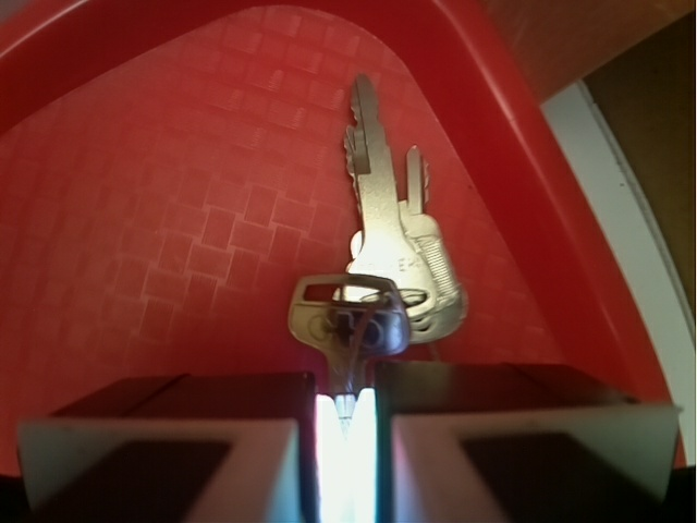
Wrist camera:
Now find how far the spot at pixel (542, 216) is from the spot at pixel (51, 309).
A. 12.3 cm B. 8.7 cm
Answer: A.
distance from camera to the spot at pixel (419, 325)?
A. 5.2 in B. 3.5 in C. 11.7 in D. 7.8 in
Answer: B.
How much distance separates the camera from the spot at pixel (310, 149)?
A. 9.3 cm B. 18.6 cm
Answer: A.
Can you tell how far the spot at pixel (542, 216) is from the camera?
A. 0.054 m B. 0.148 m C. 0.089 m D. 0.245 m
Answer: C.
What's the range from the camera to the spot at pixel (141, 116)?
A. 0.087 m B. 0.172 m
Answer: A.
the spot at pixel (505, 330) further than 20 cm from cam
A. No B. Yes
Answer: A.
